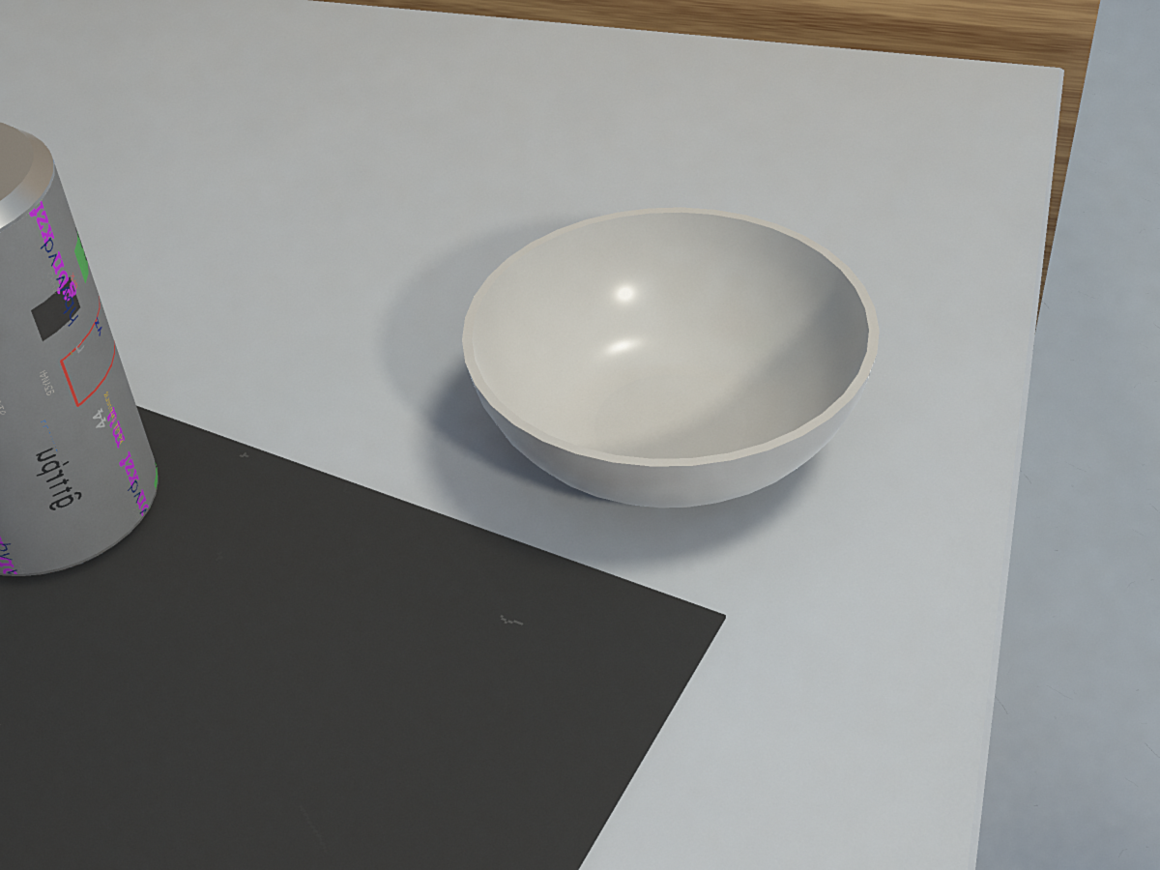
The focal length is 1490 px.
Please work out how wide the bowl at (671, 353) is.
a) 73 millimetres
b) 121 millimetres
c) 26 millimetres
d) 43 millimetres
b) 121 millimetres
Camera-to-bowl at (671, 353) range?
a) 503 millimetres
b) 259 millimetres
a) 503 millimetres
